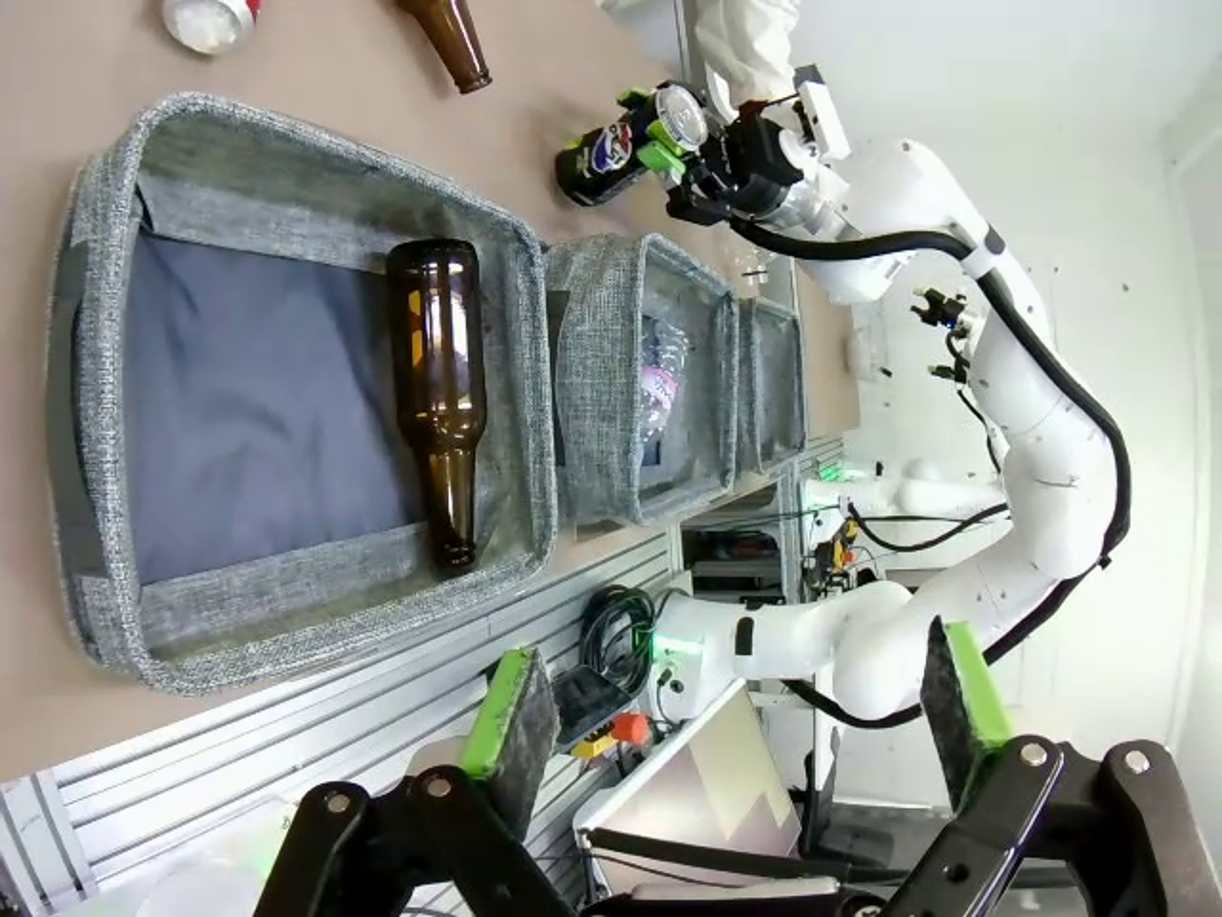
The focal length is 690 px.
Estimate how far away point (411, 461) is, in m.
0.422
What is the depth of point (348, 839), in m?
0.088
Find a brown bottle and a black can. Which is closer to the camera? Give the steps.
Brown bottle: at (434, 272), depth ≈ 37.3 cm
Black can: at (663, 125), depth ≈ 49.8 cm
Depths: 37.3 < 49.8
Closer: brown bottle
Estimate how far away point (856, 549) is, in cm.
246.7
